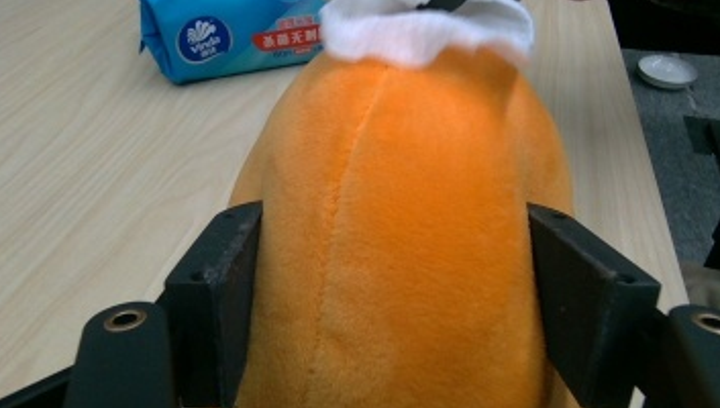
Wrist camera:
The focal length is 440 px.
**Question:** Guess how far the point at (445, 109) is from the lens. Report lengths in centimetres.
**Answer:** It's about 8.9cm away.

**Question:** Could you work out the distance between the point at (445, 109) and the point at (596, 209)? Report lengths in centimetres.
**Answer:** 17.2cm

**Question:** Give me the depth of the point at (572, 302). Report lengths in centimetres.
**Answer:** The depth is 7.7cm.

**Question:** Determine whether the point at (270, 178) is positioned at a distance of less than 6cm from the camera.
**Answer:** no

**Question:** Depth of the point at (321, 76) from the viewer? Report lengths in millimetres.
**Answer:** That's 96mm.

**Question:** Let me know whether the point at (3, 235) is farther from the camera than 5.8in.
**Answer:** yes

